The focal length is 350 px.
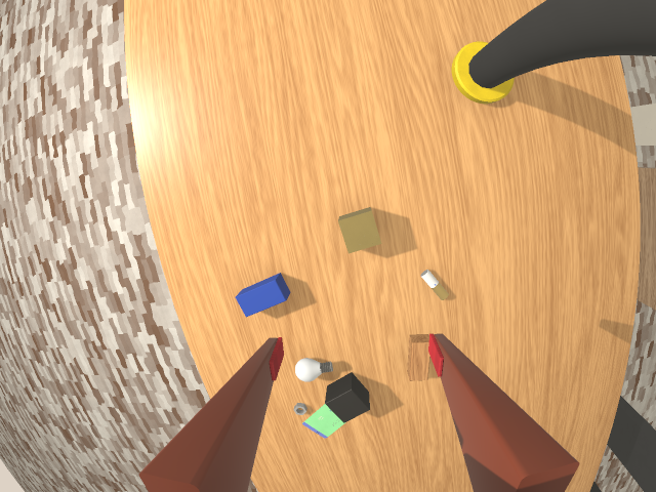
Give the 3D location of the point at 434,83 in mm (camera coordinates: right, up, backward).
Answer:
(142, 224, -424)

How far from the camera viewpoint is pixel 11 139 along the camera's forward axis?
4.594 ft

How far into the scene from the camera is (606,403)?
20.21 inches

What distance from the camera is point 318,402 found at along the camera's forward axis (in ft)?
1.784

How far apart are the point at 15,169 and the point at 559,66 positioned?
8.016 feet

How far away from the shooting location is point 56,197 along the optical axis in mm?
1445

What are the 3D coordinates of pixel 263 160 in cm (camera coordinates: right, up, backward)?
(-9.0, 11.8, -46.6)

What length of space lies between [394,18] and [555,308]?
513mm

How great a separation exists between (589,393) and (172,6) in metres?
1.029

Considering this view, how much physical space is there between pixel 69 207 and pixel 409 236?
1.767 meters

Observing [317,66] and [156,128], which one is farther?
[156,128]

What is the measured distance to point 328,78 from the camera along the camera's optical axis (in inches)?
17.11

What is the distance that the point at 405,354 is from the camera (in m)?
0.512

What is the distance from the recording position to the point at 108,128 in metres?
1.349

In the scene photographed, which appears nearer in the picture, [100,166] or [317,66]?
[317,66]

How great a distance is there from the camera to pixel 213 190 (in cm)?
48.0

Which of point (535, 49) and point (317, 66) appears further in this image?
point (317, 66)
